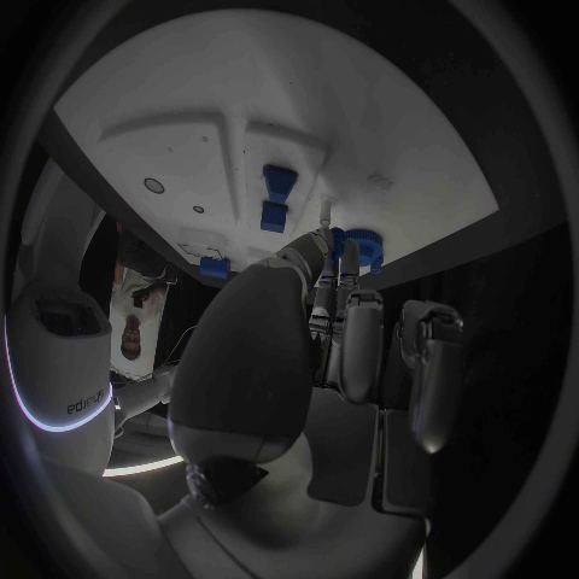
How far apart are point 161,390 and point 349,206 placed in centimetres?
75.5

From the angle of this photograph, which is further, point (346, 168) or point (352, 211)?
point (352, 211)

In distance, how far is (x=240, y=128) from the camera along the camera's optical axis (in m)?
0.083

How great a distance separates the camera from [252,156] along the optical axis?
0.093 meters

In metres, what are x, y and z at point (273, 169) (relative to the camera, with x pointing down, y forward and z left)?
(-0.066, 0.100, 0.013)

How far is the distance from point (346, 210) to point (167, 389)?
2.420 ft

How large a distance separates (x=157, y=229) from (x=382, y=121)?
32.3 cm

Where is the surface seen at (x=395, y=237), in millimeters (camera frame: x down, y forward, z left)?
(-50, 165, -120)

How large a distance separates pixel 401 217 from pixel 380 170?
0.059m

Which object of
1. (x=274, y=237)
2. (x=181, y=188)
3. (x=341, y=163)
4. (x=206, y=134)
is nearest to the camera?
(x=206, y=134)

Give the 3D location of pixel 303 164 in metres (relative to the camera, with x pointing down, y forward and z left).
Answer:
(-0.067, 0.097, -0.007)

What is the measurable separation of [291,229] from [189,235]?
156 millimetres

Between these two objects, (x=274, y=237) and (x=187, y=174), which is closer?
(x=187, y=174)

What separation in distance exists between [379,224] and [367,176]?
0.061 m

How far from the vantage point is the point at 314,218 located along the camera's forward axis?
0.541ft

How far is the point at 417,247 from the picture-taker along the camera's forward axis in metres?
0.173

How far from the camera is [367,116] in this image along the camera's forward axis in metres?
0.066

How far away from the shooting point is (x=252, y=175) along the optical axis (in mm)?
109

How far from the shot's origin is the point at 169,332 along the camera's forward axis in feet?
5.284

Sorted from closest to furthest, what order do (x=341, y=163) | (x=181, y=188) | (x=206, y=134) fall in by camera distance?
(x=206, y=134)
(x=341, y=163)
(x=181, y=188)

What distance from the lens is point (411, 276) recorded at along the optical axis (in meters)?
0.276

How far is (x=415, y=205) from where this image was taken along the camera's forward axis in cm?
11.5
